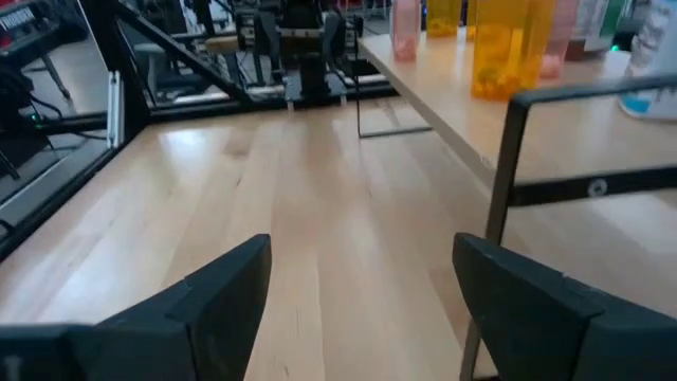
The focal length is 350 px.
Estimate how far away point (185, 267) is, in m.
0.320
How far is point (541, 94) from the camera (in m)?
0.113
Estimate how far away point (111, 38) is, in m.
0.601
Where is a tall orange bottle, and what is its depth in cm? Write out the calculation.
Pixel: (515, 20)
Opposite edges: (474, 45), (542, 51)
Apparent size = sqrt((542 - 474)^2 + (51 - 45)^2) = 68 px
True size: about 3.7 cm
Distance from the camera = focal length * true size / apparent size = 350 * 3.7 / 68 = 19.0 cm
